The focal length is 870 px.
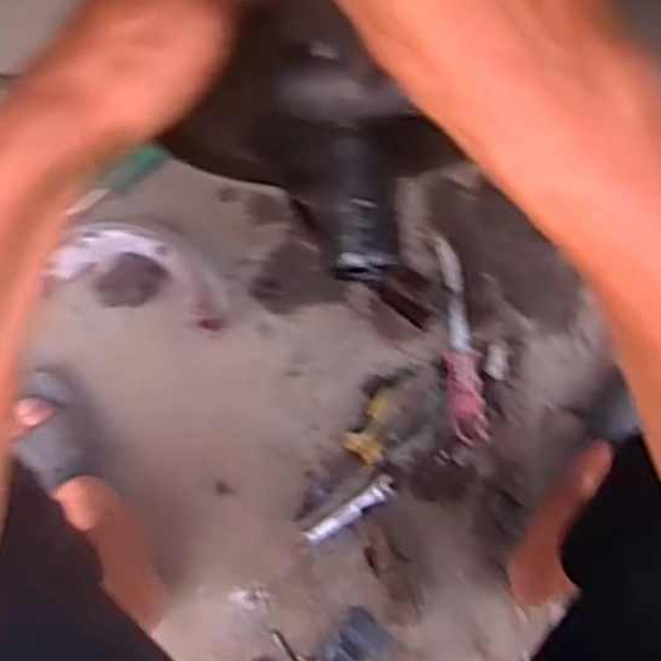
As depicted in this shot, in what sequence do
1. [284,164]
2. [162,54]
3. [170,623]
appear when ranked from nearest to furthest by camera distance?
[162,54], [284,164], [170,623]

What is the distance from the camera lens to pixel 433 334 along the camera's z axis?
2.950 ft

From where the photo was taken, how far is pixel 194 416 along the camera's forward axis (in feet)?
2.86

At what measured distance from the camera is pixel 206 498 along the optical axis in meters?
0.87

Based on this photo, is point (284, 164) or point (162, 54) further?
point (284, 164)

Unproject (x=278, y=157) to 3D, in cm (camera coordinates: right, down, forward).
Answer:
(-3.2, -10.5, 54.2)

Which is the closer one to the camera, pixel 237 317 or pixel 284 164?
pixel 284 164

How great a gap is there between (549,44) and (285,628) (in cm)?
70.7

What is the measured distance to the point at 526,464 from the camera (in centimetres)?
90.4

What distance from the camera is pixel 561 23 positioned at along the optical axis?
0.925 feet

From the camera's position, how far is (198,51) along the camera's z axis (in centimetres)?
33.4

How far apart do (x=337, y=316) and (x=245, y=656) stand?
1.173 ft

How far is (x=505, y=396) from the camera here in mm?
918

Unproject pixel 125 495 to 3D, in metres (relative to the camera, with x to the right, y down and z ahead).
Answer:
(-0.208, 0.167, 0.857)

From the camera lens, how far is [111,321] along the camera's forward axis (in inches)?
33.95

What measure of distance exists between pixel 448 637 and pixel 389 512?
0.14 m

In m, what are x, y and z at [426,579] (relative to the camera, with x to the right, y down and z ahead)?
(0.098, 0.257, 0.887)

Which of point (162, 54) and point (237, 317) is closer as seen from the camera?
point (162, 54)

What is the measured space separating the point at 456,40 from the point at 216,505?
2.172 ft

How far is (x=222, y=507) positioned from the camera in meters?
0.87

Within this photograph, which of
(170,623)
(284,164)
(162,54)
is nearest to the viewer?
(162,54)

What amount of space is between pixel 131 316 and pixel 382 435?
280mm

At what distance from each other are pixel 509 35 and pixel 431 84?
1.10 inches
